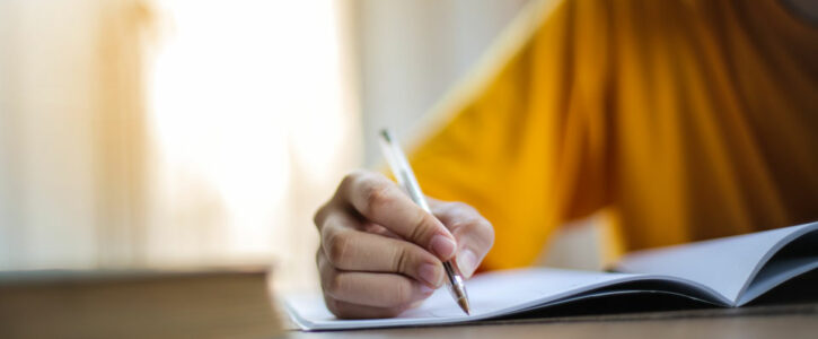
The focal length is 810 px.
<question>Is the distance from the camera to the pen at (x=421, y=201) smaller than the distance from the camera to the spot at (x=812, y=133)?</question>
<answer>yes</answer>
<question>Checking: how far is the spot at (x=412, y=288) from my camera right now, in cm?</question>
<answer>43.6</answer>
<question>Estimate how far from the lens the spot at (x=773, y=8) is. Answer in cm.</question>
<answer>64.3</answer>
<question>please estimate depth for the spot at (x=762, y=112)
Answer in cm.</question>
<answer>67.6</answer>
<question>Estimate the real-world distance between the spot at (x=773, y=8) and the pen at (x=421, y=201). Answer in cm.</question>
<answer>35.6</answer>
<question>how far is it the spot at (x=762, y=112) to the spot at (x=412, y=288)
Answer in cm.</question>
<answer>39.4</answer>
